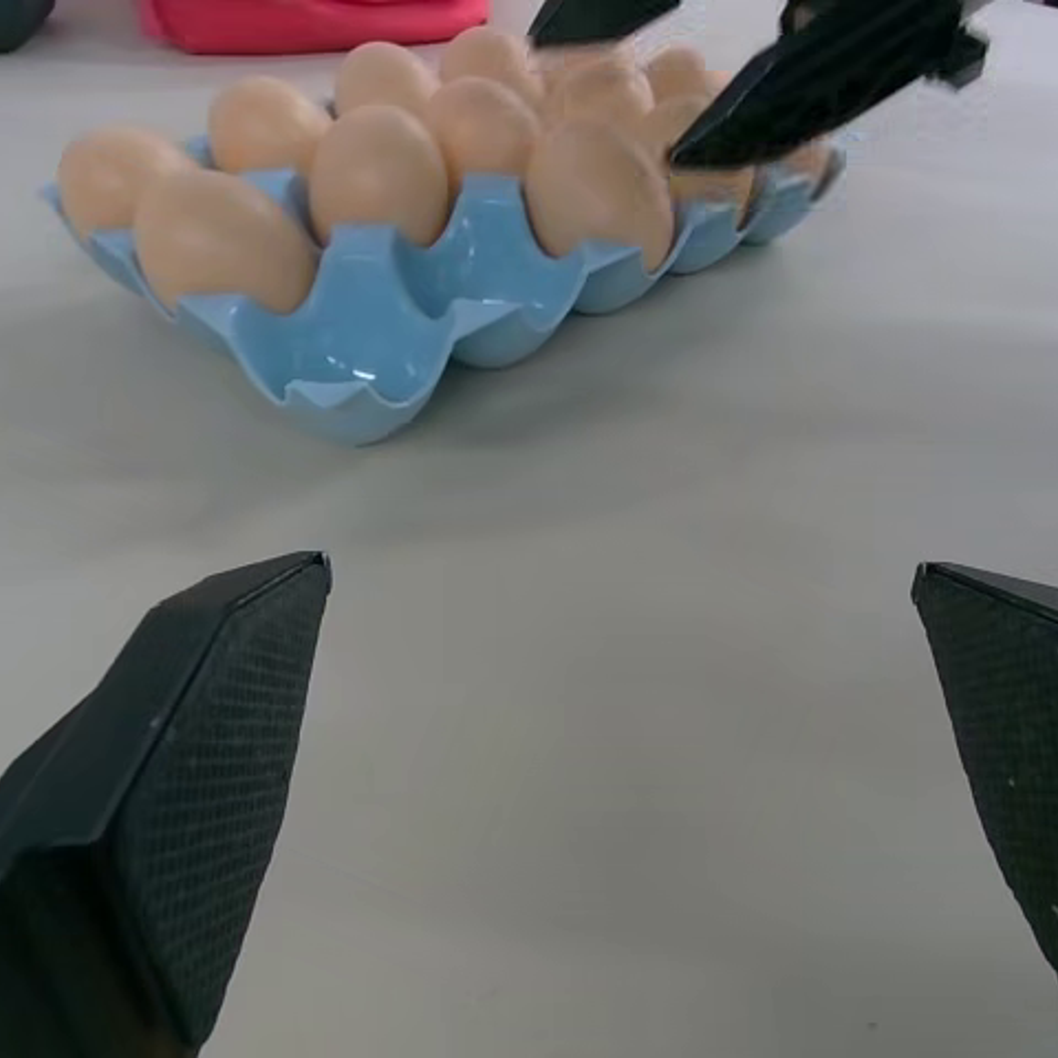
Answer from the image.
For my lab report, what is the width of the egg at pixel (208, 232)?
Approximately 1.6 inches.
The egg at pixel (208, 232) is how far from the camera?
Approximately 7.9 inches.
